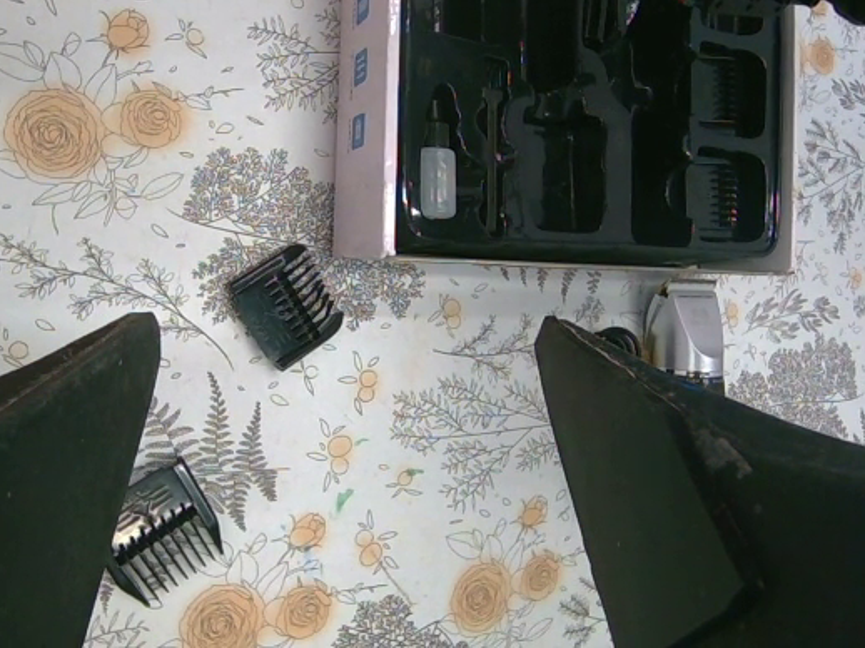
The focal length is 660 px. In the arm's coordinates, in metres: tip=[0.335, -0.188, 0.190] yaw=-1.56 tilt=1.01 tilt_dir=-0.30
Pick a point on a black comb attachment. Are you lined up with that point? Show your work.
Black comb attachment: pixel (284, 304)
Where the gripper would land if it went straight down: (190, 310)
Offset right in the picture: about 0.042 m
Offset up in the picture: about 0.003 m
Picture right, in the arm's axes = (cos(yaw), sin(yaw)) = (cos(-1.56), sin(-1.56)) = (0.011, -1.000)
Picture up, in the arm's axes = (-sin(yaw), cos(yaw)) = (1.000, 0.011)
Move = offset right * picture right + offset up * picture up = 0.042 * (0.011, -1.000) + 0.003 * (1.000, 0.011) = (0.003, -0.042) m
New position = tip + move = (0.335, -0.188) + (0.003, -0.042) = (0.338, -0.230) m
Length of the move = sqrt(0.003^2 + (-0.042)^2) = 0.042 m
Lined up (within 0.02 m)? 0.042 >= 0.02, so no
